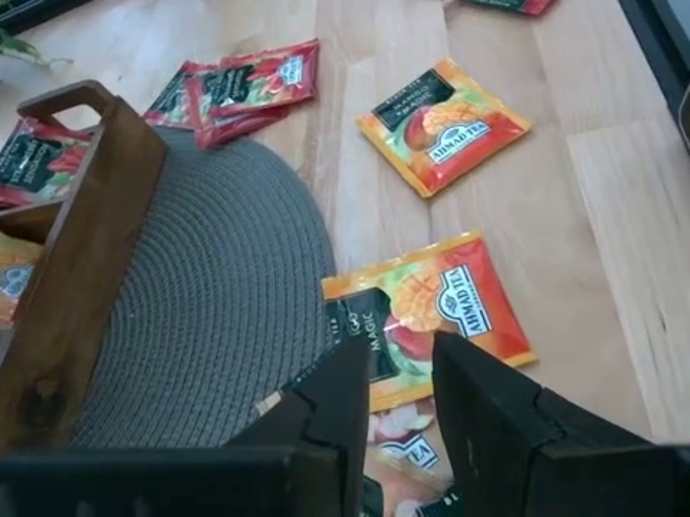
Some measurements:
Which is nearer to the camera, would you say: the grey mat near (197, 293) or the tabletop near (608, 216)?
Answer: The tabletop is nearer.
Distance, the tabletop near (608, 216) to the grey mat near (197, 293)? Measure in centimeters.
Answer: Estimated: 20.1 cm.
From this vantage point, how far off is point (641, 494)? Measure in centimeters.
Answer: Close to 4.0 cm.
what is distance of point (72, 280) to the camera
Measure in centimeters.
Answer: About 25.1 cm.
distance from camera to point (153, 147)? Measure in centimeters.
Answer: That's 32.0 cm.
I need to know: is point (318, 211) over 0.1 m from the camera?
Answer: yes
